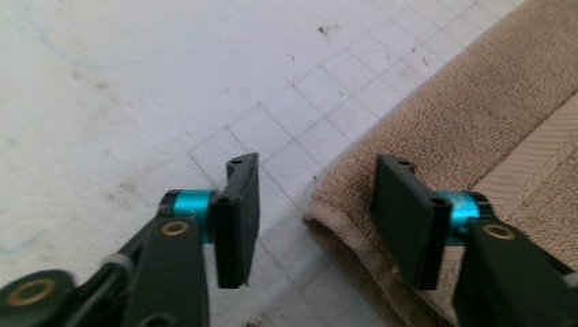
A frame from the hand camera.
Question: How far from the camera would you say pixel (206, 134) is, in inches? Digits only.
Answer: 5

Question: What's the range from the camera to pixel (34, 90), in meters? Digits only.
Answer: 0.13

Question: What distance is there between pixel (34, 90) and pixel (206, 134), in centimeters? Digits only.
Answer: 8

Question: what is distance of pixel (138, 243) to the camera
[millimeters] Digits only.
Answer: 68

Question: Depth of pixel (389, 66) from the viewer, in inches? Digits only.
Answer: 6

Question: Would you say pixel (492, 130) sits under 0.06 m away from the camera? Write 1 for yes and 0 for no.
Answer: 0

